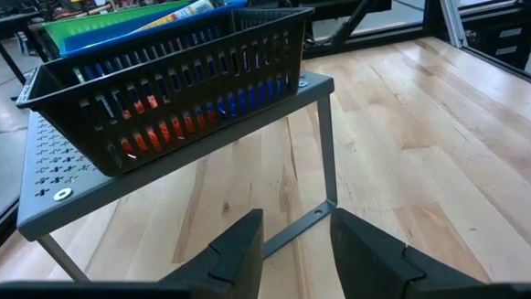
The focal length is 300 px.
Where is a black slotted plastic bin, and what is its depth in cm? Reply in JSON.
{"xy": [139, 96], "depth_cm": 14.6}
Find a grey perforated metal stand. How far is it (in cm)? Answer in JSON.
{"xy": [66, 188], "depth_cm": 16.1}
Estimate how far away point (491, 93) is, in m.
0.42
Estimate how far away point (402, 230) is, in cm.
25.7
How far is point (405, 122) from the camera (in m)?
0.40
